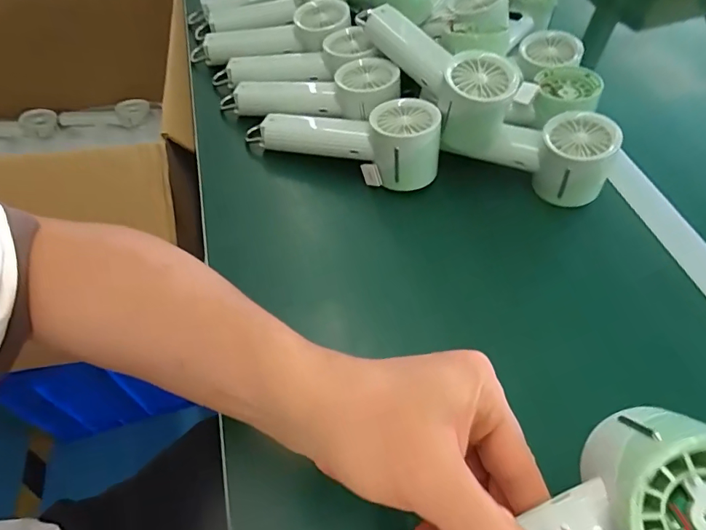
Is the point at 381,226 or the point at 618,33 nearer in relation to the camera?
the point at 381,226

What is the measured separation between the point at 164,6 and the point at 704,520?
913 millimetres

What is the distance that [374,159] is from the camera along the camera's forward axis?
0.420 m

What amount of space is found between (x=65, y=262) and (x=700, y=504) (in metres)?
0.339

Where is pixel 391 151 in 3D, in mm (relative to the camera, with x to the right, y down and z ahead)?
(33, -99, 399)

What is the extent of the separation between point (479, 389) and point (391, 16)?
1.228ft

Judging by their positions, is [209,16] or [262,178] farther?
[209,16]

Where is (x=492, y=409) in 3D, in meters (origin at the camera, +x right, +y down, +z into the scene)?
(0.064, 0.066, 0.208)

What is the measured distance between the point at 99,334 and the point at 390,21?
14.74 inches

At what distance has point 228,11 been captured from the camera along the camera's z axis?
1.895ft

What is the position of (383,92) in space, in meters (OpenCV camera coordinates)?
(0.029, -0.161, 0.425)

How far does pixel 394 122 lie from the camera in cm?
40.4

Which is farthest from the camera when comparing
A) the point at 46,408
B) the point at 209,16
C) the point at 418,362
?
the point at 46,408

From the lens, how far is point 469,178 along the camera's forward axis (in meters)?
0.444

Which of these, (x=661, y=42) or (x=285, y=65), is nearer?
(x=285, y=65)

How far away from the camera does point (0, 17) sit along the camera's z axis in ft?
2.722

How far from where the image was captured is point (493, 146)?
1.386 feet

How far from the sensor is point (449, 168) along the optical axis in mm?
443

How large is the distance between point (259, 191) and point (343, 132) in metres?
0.110

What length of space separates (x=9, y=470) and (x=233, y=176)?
33.86 inches

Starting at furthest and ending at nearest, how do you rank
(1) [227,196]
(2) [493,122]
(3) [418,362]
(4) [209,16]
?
(4) [209,16] → (1) [227,196] → (2) [493,122] → (3) [418,362]

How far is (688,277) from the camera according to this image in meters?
0.447

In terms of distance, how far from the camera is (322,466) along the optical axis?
23.2 centimetres
